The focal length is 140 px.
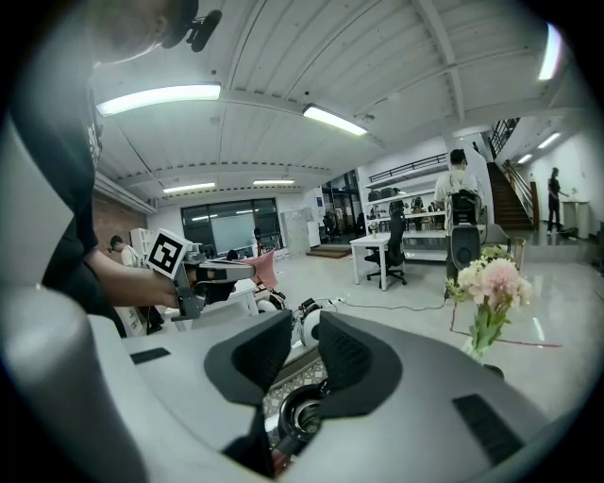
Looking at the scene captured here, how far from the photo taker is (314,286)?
2557 mm

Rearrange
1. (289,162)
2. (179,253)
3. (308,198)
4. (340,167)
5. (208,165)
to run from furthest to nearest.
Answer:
(308,198) → (340,167) → (289,162) → (208,165) → (179,253)

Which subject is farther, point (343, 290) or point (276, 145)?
point (276, 145)

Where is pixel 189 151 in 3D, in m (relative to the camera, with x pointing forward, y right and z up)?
(1.855, -2.077, 1.630)

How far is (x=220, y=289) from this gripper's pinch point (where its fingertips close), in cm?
22.6

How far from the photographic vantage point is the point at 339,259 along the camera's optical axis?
13.157 ft

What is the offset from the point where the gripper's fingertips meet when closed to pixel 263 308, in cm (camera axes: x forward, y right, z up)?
(126.6, -43.1, -63.5)

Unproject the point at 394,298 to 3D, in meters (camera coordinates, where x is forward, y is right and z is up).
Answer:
(1.620, 1.147, -0.728)

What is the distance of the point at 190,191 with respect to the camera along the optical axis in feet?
11.484

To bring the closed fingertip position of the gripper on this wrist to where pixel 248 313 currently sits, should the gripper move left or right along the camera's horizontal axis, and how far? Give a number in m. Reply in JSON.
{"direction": "left", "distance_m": 0.408}

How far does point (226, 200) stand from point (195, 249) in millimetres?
5116

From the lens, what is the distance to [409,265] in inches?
98.54

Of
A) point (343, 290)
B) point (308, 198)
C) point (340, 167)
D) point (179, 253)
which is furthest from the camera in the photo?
point (308, 198)

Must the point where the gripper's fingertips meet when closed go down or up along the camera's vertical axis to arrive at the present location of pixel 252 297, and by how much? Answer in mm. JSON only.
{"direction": "down", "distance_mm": 314}

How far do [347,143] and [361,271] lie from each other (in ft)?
9.359

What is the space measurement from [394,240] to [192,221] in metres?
5.552

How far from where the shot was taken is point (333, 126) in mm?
2163

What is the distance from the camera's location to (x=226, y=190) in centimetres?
439.0

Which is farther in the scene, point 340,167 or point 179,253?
point 340,167

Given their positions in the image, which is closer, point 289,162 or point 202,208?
point 289,162

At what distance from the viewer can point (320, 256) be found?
15.983 ft

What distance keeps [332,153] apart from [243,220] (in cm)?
370.7

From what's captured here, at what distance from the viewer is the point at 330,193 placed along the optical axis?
210.33 inches

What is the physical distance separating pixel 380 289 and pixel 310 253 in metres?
3.517

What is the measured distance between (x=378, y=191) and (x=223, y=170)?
356.0 centimetres

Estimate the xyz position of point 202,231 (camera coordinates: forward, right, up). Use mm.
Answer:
(4207, -3504, 381)

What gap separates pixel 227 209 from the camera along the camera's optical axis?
463.8 centimetres
